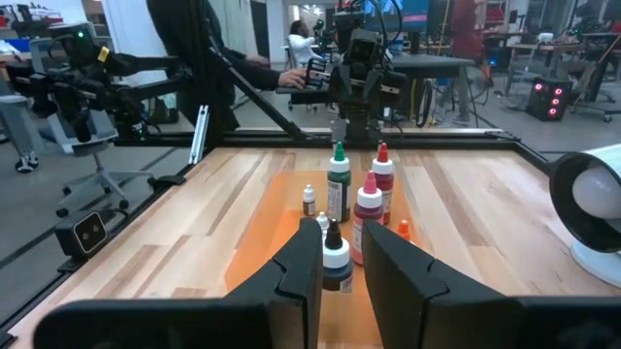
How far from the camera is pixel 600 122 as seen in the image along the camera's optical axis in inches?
150.62

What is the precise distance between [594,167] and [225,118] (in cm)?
73.0

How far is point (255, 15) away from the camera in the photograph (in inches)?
192.61

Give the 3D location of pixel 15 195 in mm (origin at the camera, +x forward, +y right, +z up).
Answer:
(2514, -2397, -141)

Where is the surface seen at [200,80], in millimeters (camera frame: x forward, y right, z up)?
(741, -264, 229)

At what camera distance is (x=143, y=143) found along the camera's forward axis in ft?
2.744

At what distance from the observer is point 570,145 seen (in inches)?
124.45

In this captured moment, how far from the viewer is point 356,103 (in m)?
0.753

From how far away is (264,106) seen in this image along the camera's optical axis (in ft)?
2.495

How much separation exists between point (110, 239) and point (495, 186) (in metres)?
0.643

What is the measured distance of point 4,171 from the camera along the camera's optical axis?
2974mm

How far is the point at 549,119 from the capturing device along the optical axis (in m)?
3.841

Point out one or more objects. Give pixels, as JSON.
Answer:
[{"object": "office chair", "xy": [88, 145]}]

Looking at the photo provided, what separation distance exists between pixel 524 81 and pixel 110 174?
5071 millimetres

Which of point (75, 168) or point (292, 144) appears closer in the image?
point (292, 144)

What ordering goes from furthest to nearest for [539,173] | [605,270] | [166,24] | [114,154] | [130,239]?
1. [114,154]
2. [166,24]
3. [539,173]
4. [130,239]
5. [605,270]

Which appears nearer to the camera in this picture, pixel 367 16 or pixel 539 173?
pixel 539 173

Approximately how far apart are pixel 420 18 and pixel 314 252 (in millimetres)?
1288
